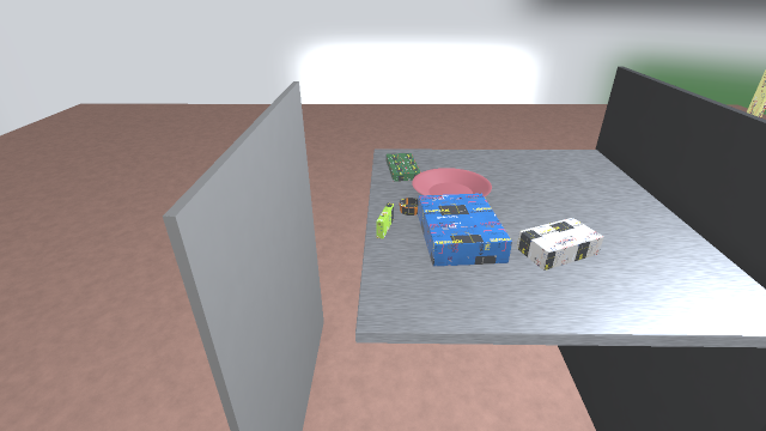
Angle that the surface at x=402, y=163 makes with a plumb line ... 90 degrees
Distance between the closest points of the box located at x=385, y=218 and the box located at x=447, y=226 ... 68 mm
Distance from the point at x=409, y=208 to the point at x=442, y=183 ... 231 mm
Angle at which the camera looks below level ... 30 degrees
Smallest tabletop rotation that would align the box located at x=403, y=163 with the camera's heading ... 7 degrees
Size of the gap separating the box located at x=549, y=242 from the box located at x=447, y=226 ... 39 mm
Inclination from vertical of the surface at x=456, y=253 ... 0 degrees
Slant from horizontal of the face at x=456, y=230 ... 0 degrees
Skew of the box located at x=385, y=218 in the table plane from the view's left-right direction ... 74 degrees
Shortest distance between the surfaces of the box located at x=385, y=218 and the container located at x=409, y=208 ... 39 mm
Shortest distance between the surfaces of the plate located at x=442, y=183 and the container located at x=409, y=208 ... 23 mm
